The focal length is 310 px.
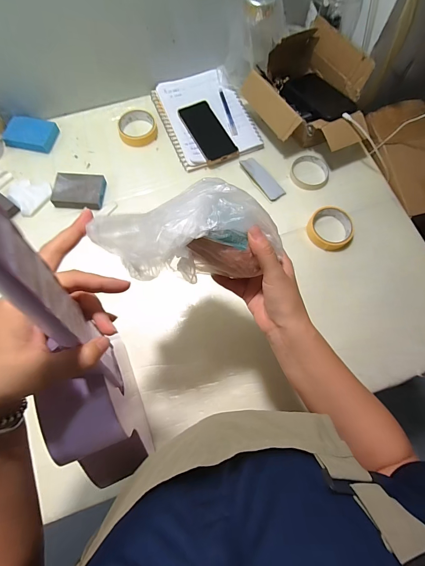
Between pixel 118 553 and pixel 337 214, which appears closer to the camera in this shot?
pixel 118 553

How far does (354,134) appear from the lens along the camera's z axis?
634 millimetres

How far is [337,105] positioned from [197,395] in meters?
0.646

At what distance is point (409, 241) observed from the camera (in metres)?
0.634

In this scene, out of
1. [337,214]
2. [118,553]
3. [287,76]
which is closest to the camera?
[118,553]

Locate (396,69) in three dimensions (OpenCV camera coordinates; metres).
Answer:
(0.414, -0.481, 0.693)

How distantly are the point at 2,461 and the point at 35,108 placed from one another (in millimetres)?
723

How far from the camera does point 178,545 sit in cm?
18.6

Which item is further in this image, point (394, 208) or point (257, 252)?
point (394, 208)

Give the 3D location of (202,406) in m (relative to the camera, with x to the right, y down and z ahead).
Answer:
(-0.017, 0.209, 0.520)

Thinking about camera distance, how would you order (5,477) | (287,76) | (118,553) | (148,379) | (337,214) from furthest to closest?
(287,76) → (337,214) → (148,379) → (5,477) → (118,553)

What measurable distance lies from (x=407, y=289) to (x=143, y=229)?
56.5 cm

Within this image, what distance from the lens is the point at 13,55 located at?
60.9 centimetres

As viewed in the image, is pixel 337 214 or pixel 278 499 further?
pixel 337 214

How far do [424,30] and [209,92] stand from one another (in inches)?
17.81

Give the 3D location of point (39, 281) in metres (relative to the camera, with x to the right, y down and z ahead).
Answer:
(-0.096, -0.001, 0.171)

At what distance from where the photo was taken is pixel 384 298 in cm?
60.9

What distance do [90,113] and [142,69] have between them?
0.525ft

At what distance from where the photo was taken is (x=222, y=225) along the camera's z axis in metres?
0.286

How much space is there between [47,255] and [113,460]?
0.270 meters

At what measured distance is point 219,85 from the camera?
729mm

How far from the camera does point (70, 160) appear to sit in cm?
67.2

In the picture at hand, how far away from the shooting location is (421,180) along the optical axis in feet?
2.175
